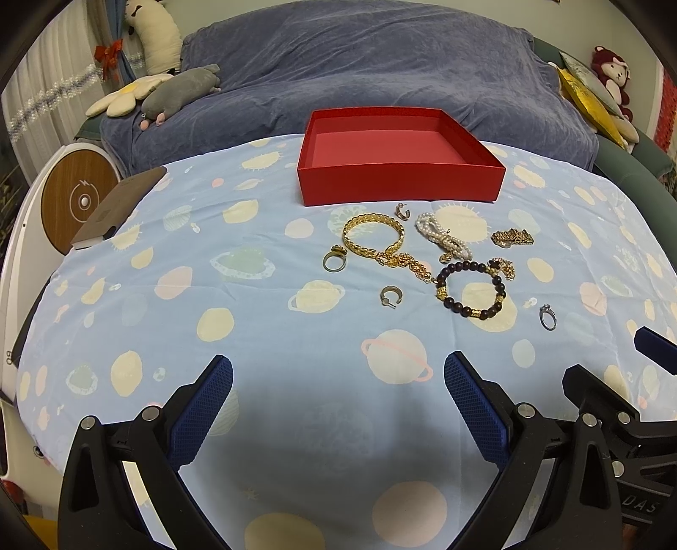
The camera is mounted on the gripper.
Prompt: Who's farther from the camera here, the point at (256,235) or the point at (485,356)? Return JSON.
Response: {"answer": "point at (256,235)"}

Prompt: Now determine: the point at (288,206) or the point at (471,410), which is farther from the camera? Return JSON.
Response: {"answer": "point at (288,206)"}

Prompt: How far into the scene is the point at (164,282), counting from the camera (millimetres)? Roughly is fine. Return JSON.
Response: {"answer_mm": 231}

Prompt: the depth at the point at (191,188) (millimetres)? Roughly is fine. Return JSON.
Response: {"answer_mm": 344}

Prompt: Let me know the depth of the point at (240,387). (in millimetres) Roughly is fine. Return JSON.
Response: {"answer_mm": 166}

